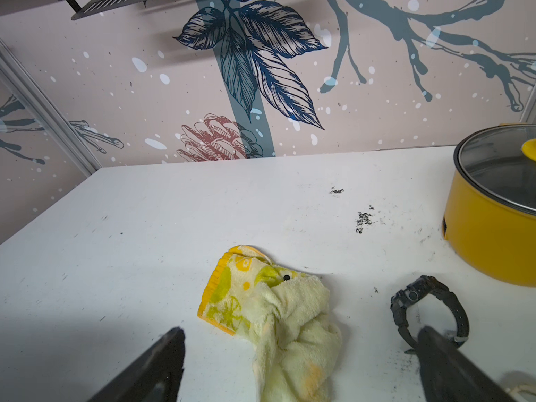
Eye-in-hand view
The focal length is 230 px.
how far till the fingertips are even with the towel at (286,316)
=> 4.6 in
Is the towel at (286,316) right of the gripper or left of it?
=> left
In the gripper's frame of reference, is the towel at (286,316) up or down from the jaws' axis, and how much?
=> down by 5.1 in
